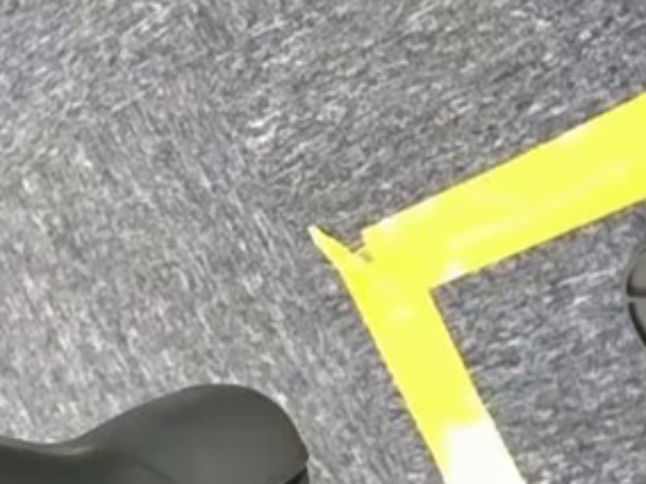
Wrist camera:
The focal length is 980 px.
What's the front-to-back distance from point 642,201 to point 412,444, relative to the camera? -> 13.6cm
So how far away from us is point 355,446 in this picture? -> 79.3cm
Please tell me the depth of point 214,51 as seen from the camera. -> 76.0cm
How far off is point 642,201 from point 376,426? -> 27.8cm
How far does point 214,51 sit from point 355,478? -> 35.8cm
